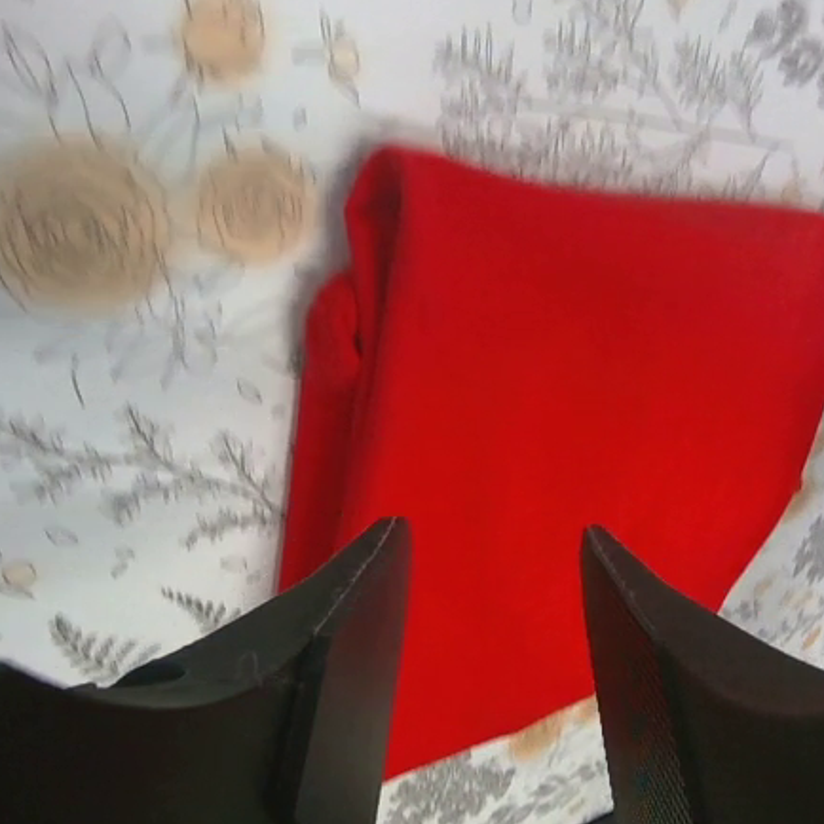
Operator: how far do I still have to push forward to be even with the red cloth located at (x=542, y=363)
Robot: About 8.8 centimetres.
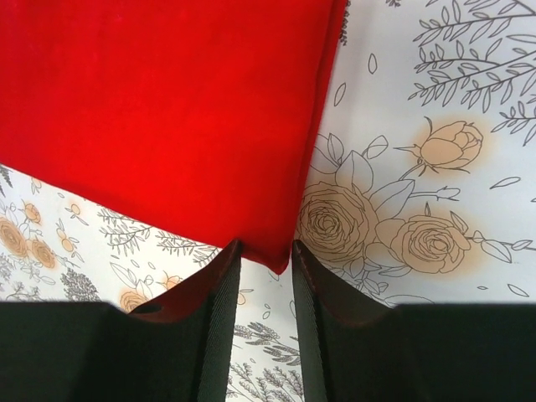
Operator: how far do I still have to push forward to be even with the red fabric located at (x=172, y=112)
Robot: About 4.7 centimetres.
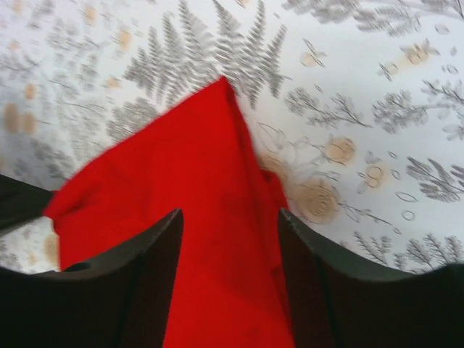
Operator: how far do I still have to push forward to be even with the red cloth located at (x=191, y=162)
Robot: About 7.6 centimetres.
